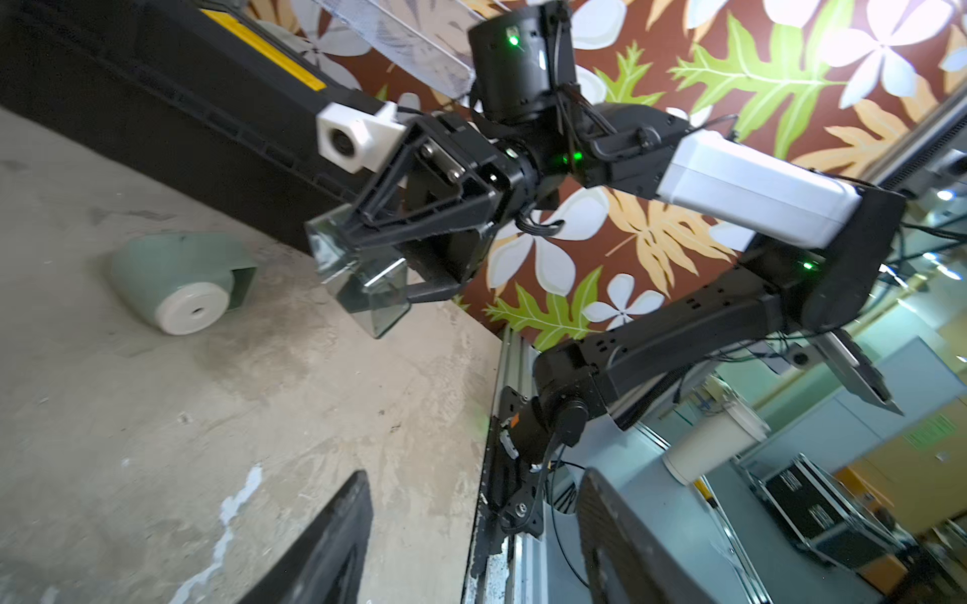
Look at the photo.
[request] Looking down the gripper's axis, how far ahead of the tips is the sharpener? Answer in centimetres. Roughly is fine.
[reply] 18
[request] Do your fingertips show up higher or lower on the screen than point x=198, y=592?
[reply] higher
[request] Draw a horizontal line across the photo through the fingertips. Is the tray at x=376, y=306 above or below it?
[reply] above
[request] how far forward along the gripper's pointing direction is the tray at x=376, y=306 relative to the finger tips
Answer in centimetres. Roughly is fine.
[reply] 11
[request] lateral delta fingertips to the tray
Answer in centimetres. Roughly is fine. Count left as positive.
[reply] 6
